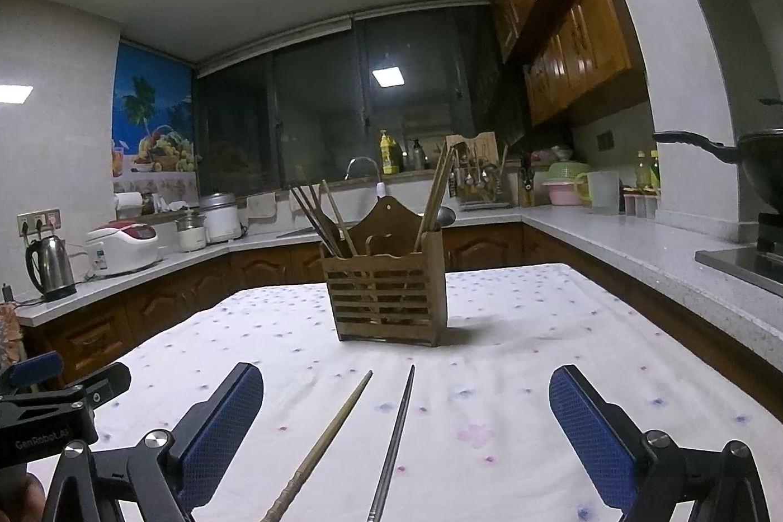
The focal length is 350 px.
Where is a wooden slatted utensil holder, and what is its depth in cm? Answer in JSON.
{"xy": [388, 292], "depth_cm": 42.1}
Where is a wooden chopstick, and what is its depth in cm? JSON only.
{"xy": [311, 461], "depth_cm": 22.5}
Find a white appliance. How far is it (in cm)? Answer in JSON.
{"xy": [121, 247], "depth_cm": 101.3}
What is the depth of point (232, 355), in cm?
43.0
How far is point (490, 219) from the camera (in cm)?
141.5
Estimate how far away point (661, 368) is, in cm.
25.4
